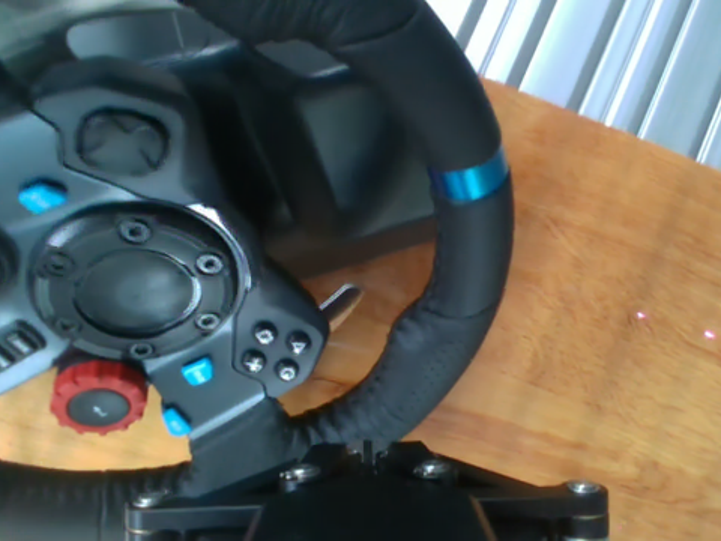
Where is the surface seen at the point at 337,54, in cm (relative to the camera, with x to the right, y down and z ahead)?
(-0.6, -6.0, 18.8)

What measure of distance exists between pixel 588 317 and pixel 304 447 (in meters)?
0.20

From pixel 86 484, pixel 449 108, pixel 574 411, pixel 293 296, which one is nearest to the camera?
pixel 449 108

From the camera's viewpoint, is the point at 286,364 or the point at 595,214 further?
the point at 595,214

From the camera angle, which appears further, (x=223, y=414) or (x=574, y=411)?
(x=574, y=411)

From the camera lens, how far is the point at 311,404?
40.1 cm

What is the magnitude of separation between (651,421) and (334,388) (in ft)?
0.62

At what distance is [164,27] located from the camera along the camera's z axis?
265 millimetres

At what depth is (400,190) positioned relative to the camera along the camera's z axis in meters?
0.33

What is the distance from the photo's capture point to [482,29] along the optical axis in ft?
1.38

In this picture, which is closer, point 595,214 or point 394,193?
point 394,193

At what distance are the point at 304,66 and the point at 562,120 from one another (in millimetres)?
197

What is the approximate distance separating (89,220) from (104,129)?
0.04 metres

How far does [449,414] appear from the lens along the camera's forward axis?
0.40 meters

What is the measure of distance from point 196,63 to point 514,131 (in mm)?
211

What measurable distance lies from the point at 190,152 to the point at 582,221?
268 mm

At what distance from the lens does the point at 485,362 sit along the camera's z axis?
40.4 cm

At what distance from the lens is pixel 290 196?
0.31 metres

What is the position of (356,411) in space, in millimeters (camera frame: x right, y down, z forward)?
(-2, 64, 309)

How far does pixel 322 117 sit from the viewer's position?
0.945ft

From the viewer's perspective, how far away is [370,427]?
12.06 inches

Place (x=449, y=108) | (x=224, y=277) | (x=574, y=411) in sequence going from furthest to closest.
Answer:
(x=574, y=411) > (x=224, y=277) > (x=449, y=108)

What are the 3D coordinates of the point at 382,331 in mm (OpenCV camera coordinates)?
(13, 36, 405)
